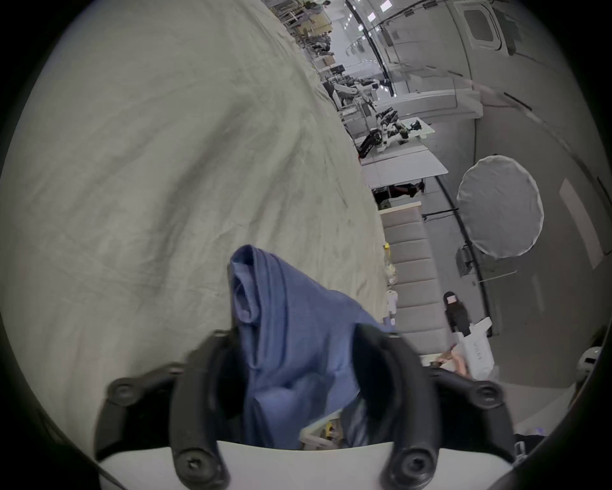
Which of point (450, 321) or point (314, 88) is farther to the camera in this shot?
point (314, 88)

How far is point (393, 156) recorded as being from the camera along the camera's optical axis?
317.4 centimetres

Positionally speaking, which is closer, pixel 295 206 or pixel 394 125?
pixel 295 206

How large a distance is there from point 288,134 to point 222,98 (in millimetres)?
118

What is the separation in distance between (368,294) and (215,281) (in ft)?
1.545

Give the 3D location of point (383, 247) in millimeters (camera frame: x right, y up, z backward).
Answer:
(514, -11, -1132)

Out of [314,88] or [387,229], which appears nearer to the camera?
[314,88]

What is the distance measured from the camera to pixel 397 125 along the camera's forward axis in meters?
2.182

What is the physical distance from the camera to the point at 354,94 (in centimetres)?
284.5

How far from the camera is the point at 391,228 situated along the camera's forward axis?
1.317m

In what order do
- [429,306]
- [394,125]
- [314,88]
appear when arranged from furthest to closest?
[394,125] > [429,306] > [314,88]

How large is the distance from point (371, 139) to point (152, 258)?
3084mm

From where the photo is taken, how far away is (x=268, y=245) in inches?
5.92

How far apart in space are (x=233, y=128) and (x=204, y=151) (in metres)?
0.047

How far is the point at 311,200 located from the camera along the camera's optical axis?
250 millimetres

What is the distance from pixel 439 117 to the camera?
12.669 ft

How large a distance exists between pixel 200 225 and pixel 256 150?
0.331 feet

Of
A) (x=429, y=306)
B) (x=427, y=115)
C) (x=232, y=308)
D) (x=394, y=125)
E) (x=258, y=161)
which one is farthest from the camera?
(x=427, y=115)

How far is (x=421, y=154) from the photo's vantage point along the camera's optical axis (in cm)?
279.7

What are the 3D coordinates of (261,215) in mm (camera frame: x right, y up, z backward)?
(-38, 26, -149)

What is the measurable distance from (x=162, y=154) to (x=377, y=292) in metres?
0.725

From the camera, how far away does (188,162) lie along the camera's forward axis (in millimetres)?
91

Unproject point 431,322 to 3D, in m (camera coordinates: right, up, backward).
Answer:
(0.755, -0.464, -0.864)
